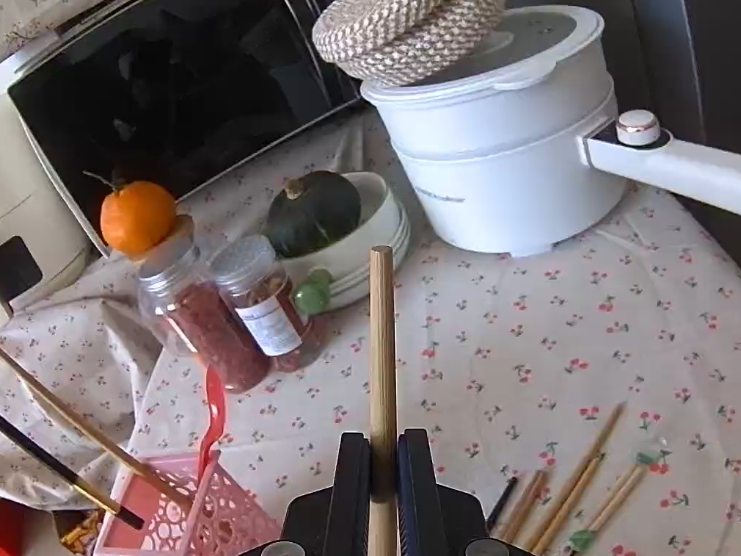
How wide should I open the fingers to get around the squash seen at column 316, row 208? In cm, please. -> 10.1
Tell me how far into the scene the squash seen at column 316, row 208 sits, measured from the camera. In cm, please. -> 52.3
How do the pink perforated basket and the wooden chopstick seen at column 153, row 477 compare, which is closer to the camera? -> pink perforated basket
